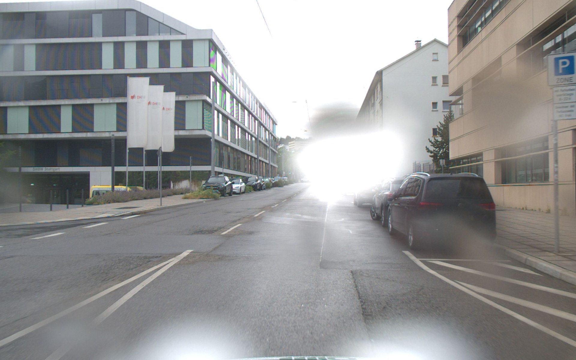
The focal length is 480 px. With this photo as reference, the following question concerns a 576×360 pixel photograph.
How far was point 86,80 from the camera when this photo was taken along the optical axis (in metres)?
57.1

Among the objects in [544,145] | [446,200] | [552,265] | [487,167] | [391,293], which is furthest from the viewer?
[487,167]

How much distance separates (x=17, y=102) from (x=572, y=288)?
204 ft

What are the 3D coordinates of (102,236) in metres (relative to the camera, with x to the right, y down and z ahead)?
(-5.44, 1.61, 13.85)

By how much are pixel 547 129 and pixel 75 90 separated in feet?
173

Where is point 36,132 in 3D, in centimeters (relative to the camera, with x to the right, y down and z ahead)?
(-2955, -491, 5584)

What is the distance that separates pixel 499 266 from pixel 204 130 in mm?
46151

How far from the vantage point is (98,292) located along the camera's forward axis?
6.62 metres

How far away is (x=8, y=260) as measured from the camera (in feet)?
31.4

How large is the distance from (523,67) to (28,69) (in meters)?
55.5

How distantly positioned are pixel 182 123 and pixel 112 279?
47154 mm

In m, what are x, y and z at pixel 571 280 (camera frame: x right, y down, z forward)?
(4.22, 1.49, 7.32)

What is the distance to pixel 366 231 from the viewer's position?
14227 mm

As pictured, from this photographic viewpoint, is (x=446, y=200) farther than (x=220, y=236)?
No

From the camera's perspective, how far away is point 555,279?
25.1 feet

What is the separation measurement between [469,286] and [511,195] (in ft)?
56.7

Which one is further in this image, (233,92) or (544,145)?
(233,92)

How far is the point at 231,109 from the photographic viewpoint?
68.4 metres

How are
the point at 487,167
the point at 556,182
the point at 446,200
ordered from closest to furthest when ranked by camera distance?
the point at 446,200, the point at 556,182, the point at 487,167

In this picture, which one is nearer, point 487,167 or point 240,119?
point 487,167

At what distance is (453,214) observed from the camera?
32.9ft

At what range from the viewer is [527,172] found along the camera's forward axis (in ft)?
72.3

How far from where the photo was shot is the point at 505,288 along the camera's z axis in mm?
6835
